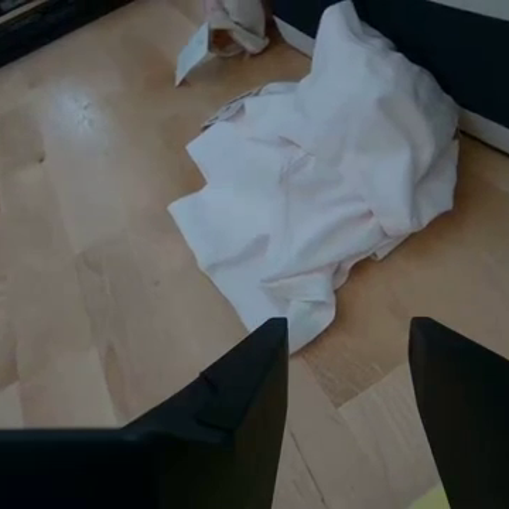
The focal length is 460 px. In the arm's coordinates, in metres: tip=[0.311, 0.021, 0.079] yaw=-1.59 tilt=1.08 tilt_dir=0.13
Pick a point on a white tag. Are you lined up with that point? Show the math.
White tag: pixel (195, 54)
Spot straight below the gripper: (395, 447)
Error right in the image ~ -0.117 m
Error up in the image ~ 0.307 m
Image right, in the arm's axes = (cos(yaw), sin(yaw)) = (cos(-1.59), sin(-1.59)) = (-0.019, -1.000)
Image up, in the arm's axes = (-sin(yaw), cos(yaw)) = (1.000, -0.019)
Move = error right * image right + error up * image up = -0.117 * (-0.019, -1.000) + 0.307 * (1.000, -0.019) = (0.309, 0.111) m
Target = tip + move = (0.311, 0.021) + (0.309, 0.111) = (0.620, 0.132) m
Distance to move = sqrt(0.309**2 + 0.111**2) = 0.328 m
Lined up (within 0.02 m)? 0.328 >= 0.02, so no
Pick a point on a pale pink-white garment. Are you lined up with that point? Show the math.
Pale pink-white garment: pixel (324, 154)
Spot straight below the gripper: (395, 447)
Error right in the image ~ -0.011 m
Error up in the image ~ 0.115 m
Image right, in the arm's axes = (cos(yaw), sin(yaw)) = (cos(-1.59), sin(-1.59)) = (-0.019, -1.000)
Image up, in the arm's axes = (-sin(yaw), cos(yaw)) = (1.000, -0.019)
Move = error right * image right + error up * image up = -0.011 * (-0.019, -1.000) + 0.115 * (1.000, -0.019) = (0.115, 0.009) m
Target = tip + move = (0.311, 0.021) + (0.115, 0.009) = (0.426, 0.030) m
Distance to move = sqrt(0.115**2 + 0.009**2) = 0.115 m
Lined up (within 0.02 m)? 0.115 >= 0.02, so no
